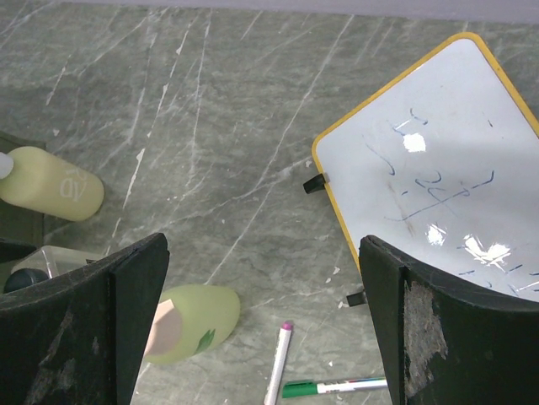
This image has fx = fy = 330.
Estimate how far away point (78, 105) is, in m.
0.568
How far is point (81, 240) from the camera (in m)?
0.494
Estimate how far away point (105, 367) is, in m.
0.092
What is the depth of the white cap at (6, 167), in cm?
37.5
